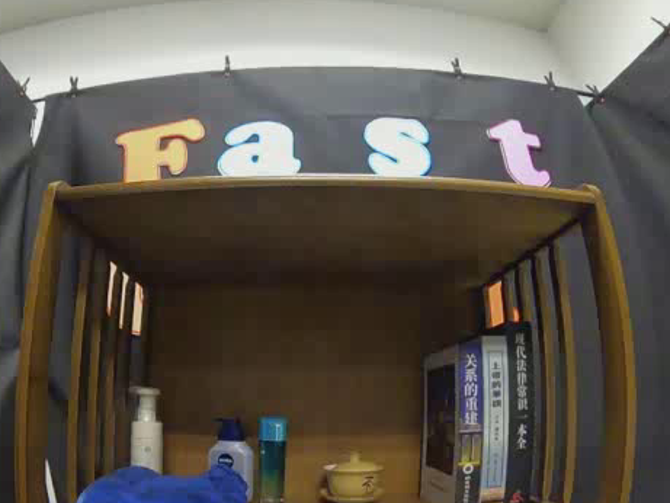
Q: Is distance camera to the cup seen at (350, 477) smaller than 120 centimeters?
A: yep
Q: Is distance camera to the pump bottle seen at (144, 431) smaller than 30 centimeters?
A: nope
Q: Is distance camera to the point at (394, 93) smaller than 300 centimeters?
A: yep
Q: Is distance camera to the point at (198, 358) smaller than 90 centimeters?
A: yep
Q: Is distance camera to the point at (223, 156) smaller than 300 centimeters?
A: yep
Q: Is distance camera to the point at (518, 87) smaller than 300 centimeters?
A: yep
